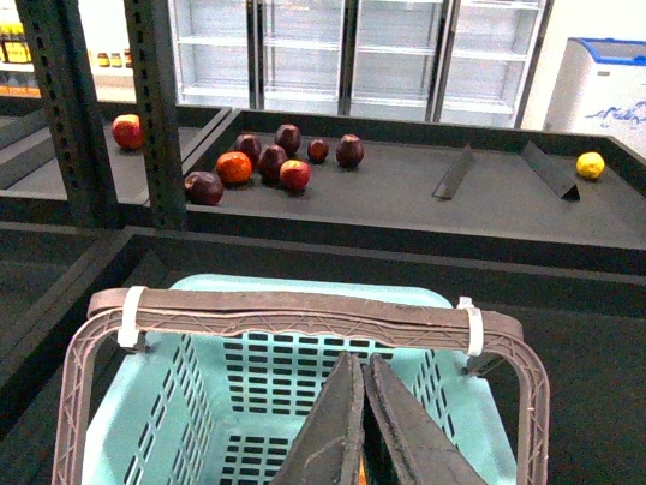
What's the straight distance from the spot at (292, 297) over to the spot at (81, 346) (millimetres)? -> 130
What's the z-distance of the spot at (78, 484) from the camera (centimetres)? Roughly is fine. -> 28
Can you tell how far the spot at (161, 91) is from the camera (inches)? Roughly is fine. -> 29
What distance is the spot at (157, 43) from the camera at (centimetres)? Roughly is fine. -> 71
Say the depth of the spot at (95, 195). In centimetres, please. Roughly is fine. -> 87
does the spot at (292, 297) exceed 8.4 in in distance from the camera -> Yes.
